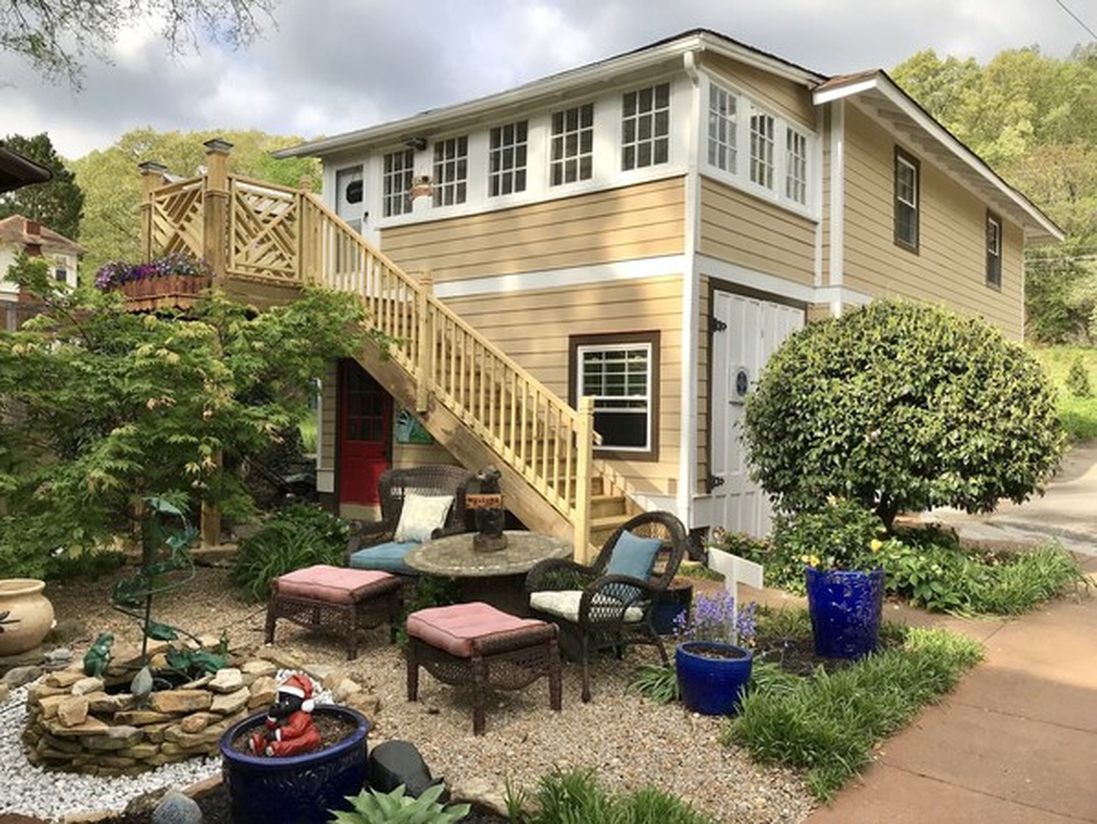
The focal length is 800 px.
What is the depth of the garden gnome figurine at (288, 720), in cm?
304.1
